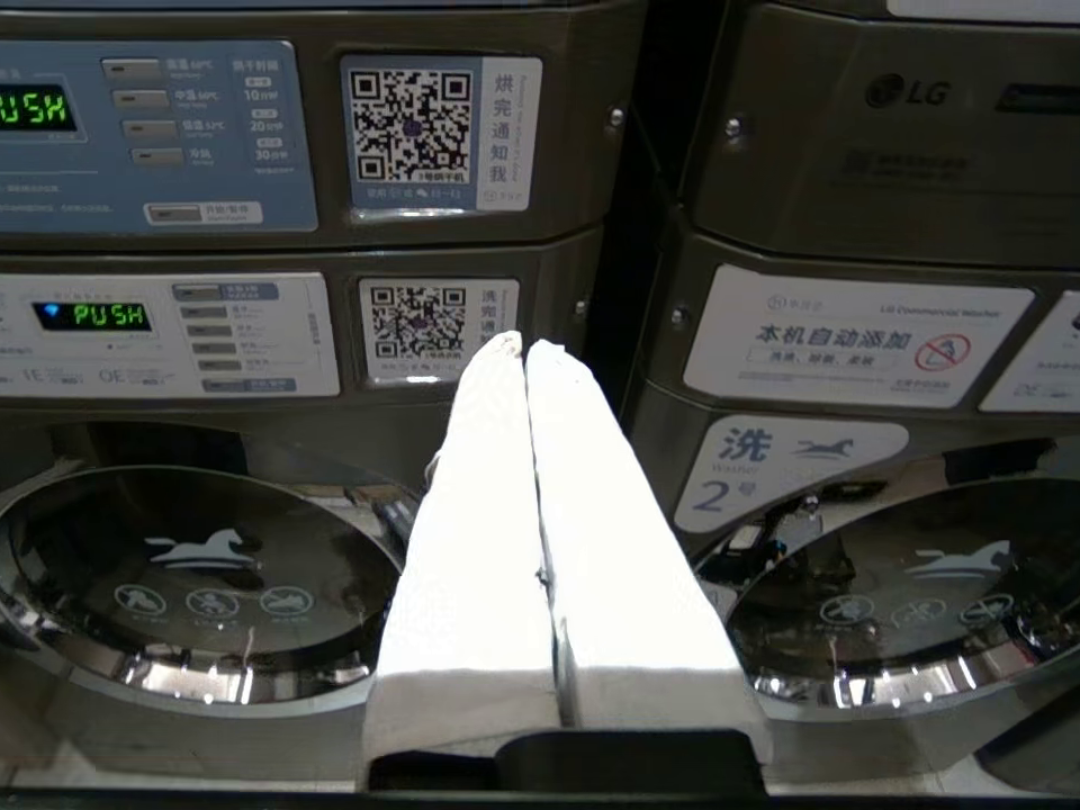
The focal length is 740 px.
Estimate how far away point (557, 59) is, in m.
0.360
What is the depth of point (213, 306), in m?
0.456
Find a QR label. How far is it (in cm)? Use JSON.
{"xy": [433, 316], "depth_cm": 47.7}
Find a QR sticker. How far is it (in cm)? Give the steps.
Position in the image: (413, 114)
Opposite edges: (351, 124), (471, 127)
Size in the image = sqrt((471 - 351)^2 + (127 - 124)^2) = 120 px
True size: about 6.2 cm
Distance = focal length * true size / size in the image = 740 * 6.2 / 120 = 38.2 cm
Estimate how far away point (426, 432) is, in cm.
56.0
